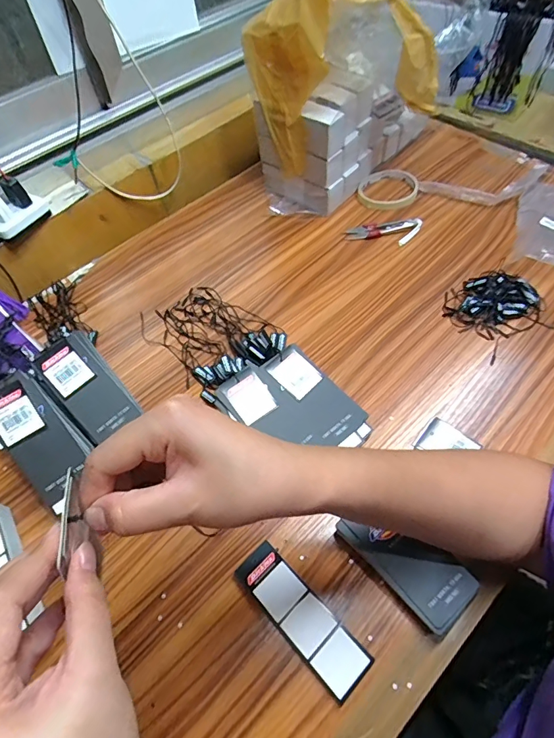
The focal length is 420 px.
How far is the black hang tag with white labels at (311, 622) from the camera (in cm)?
33.7
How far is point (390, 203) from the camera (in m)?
0.619
